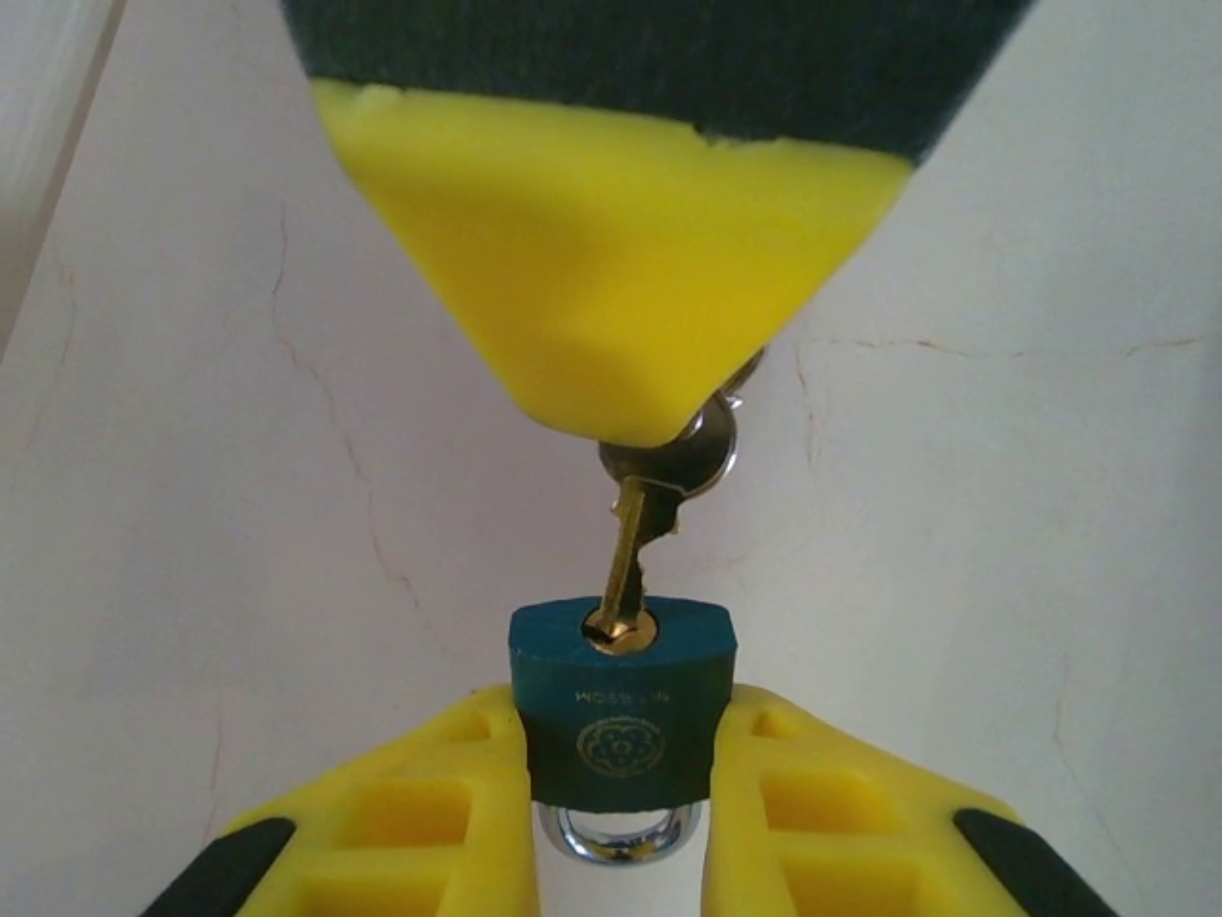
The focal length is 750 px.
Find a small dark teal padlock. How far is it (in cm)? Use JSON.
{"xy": [621, 726], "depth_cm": 8.0}
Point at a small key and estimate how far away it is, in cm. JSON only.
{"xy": [663, 476], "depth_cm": 8.1}
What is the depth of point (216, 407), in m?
0.34
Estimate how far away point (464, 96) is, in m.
0.04
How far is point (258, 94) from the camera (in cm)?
37.8
